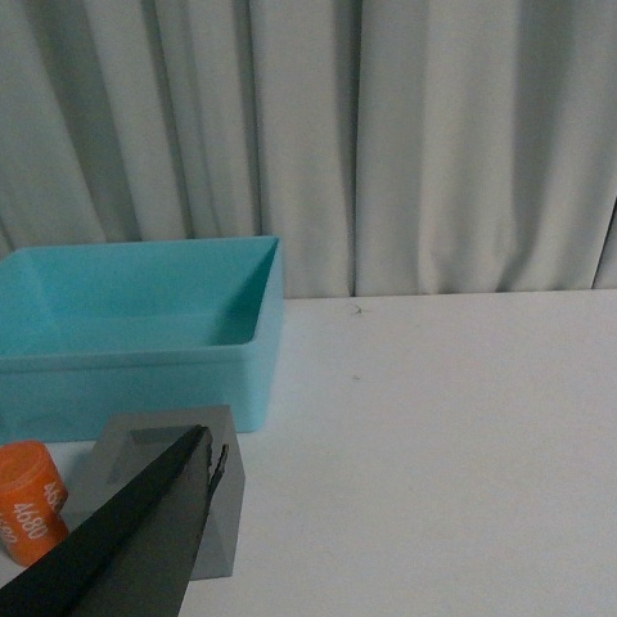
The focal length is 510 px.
Prompt: If you sort the square-recess cube at column 223, row 522 and the orange cylinder at column 21, row 503 by x ascending, which is at index 0, the orange cylinder at column 21, row 503 or the square-recess cube at column 223, row 522?
Response: The orange cylinder.

Prompt: If a crop mistakenly cut the orange cylinder at column 21, row 503 out of the photo, which half was kept, right or left?
Response: Right.

